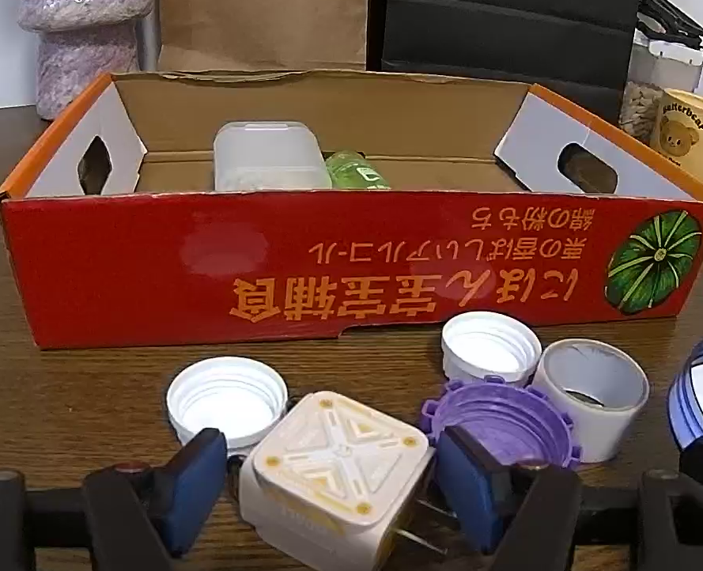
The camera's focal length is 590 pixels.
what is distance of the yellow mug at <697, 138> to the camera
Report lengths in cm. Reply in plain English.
Somewhere near 49.5 cm.
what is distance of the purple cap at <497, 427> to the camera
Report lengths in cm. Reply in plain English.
Somewhere near 19.6 cm.
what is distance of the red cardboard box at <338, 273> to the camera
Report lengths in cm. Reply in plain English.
Somewhere near 23.4 cm.
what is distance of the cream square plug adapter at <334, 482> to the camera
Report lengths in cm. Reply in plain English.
Somewhere near 13.5 cm.
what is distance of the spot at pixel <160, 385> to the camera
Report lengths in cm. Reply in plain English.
Somewhere near 22.0 cm.
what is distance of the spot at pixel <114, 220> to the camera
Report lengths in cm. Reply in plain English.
Somewhere near 20.1 cm.
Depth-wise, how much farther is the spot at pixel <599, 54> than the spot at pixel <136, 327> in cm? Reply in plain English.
Close to 29.0 cm.
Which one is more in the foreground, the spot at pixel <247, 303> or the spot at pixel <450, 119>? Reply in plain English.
The closer one is the spot at pixel <247, 303>.
